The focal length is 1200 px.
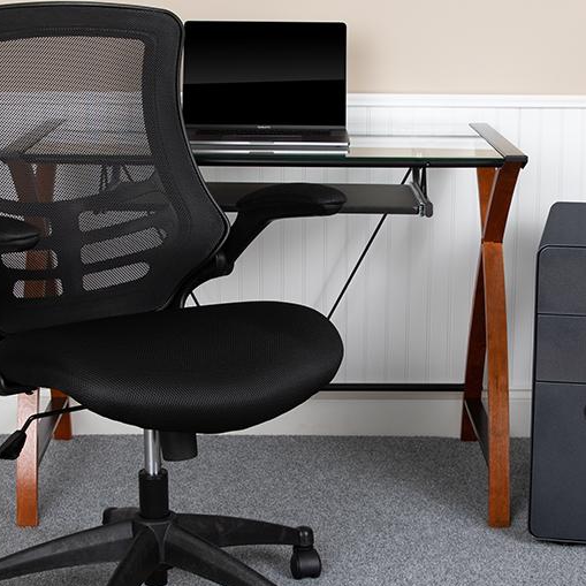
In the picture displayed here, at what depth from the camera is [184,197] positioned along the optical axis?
7.03 feet

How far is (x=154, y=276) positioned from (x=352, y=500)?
71 centimetres

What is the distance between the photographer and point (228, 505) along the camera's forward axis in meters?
2.52

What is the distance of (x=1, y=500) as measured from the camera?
2557 mm

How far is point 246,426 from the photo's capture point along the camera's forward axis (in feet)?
5.72

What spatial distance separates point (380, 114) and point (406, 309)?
1.58 ft

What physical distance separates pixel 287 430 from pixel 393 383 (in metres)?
0.29

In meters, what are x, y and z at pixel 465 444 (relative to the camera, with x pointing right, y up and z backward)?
(0.42, -0.37, -2.89)

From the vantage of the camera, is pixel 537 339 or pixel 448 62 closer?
pixel 537 339

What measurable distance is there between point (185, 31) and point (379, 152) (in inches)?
23.7

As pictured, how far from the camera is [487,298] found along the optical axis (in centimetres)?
241

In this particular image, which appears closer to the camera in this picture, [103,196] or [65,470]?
[103,196]

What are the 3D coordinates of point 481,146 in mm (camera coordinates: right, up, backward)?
(391, 302, -2473)

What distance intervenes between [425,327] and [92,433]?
87 cm

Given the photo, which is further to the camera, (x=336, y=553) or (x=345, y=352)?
(x=345, y=352)

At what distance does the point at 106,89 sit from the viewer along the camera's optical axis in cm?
208

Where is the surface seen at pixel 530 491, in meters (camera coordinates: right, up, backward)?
(0.46, -0.38, -2.28)

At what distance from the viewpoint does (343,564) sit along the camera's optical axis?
2.22 m

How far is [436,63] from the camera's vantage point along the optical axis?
282 centimetres

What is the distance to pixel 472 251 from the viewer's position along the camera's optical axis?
2906 millimetres

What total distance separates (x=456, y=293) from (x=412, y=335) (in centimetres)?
15
